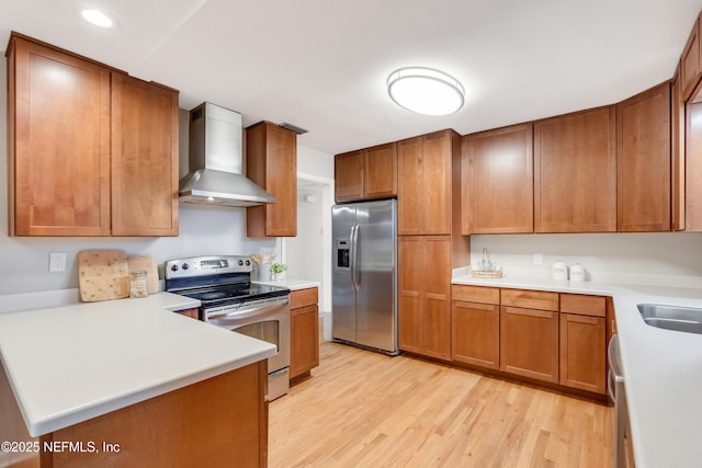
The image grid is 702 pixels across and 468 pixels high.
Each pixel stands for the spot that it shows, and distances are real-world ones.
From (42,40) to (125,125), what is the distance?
0.53m

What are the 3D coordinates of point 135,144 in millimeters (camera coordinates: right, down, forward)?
(-1397, -583, 2152)

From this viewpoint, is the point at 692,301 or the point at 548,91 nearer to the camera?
the point at 692,301

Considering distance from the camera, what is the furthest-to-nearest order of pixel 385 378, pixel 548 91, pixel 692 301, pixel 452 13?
pixel 385 378
pixel 548 91
pixel 692 301
pixel 452 13

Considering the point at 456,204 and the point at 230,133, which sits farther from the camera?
the point at 456,204

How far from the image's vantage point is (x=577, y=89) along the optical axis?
7.73 feet

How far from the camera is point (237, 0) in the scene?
4.81 feet

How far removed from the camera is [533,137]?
3002 millimetres

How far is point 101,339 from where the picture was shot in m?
1.32

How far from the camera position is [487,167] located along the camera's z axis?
3.27 m

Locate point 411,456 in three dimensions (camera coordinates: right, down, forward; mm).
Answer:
(357, 1306, 1948)

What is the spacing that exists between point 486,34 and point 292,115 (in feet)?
5.39

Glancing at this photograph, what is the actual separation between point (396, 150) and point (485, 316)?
191cm

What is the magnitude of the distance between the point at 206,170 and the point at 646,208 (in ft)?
10.8

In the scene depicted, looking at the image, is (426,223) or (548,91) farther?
(426,223)

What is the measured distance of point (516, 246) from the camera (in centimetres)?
340

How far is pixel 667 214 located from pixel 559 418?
162cm

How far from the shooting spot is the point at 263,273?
3.10 metres

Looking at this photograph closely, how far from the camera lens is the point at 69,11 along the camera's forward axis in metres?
1.54

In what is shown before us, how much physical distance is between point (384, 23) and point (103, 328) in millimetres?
1930

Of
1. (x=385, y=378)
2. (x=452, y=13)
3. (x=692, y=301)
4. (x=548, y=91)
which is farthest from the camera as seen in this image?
(x=385, y=378)

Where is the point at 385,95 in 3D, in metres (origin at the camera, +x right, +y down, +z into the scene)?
(0.25, -1.02, 2.44)

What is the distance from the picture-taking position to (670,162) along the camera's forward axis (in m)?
2.31
